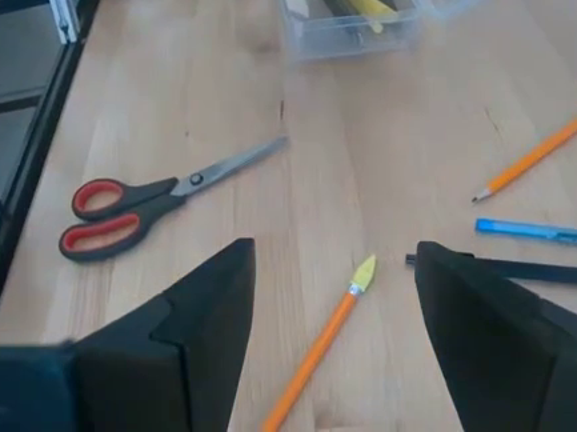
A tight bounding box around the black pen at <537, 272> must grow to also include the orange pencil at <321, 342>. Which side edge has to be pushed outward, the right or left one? left
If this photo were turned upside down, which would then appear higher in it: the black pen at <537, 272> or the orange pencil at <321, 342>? the orange pencil
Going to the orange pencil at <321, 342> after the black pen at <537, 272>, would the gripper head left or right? left
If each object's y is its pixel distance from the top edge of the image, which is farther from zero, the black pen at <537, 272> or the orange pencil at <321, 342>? the orange pencil
